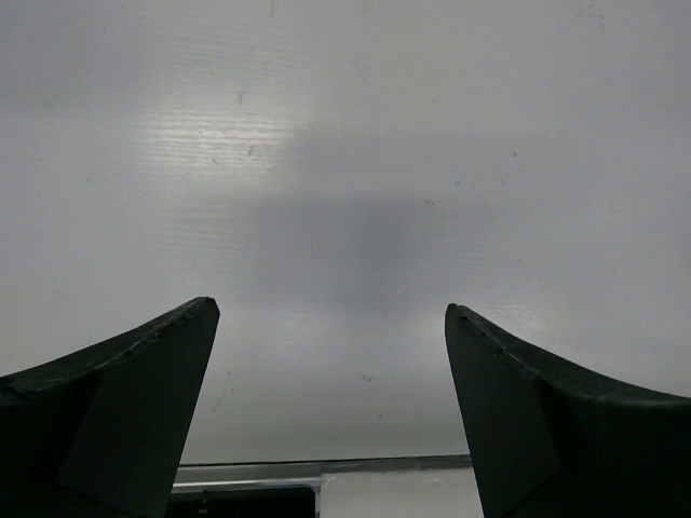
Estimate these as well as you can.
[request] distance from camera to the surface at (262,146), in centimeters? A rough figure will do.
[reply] 31
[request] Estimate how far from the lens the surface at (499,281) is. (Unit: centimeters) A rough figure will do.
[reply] 36
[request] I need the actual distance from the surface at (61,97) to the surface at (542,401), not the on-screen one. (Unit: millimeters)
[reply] 347
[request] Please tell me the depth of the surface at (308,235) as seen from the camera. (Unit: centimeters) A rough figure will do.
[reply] 33
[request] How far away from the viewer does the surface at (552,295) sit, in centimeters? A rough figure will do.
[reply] 37
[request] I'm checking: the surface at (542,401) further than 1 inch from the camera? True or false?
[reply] True.
